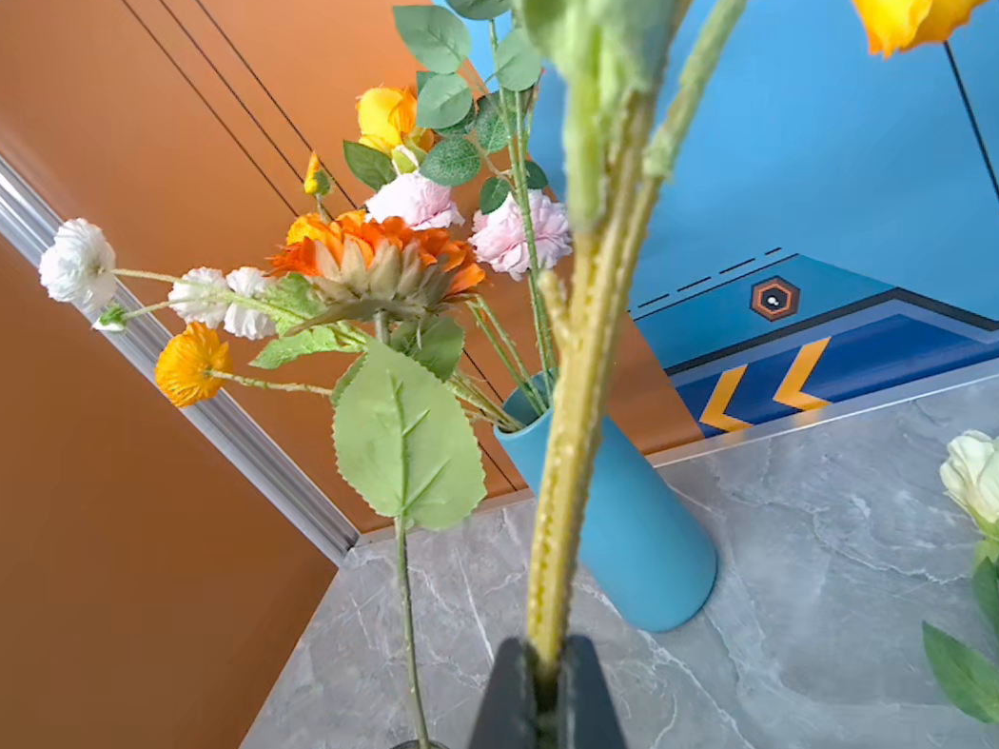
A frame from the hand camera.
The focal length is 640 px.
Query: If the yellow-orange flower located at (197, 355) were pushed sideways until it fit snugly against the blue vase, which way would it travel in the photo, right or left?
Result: right
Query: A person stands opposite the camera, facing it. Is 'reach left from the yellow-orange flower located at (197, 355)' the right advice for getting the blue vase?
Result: yes
